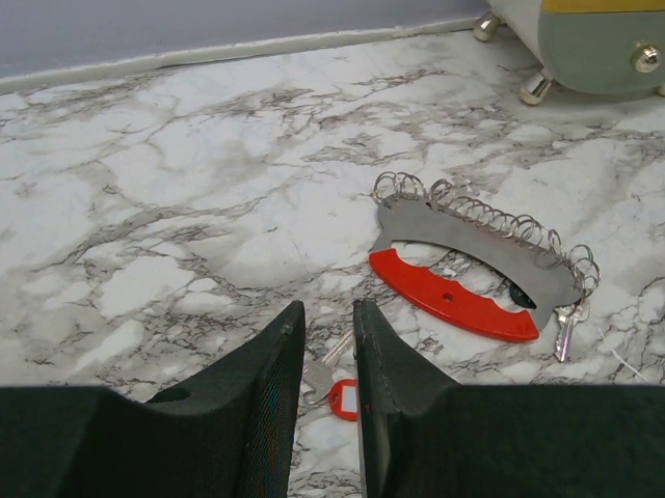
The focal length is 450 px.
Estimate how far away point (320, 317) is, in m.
0.280
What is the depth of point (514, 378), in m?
0.263
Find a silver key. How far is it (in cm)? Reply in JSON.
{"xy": [318, 372], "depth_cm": 25.8}
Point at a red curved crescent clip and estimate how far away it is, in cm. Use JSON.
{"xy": [433, 293], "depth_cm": 29.1}
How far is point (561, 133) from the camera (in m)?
0.412
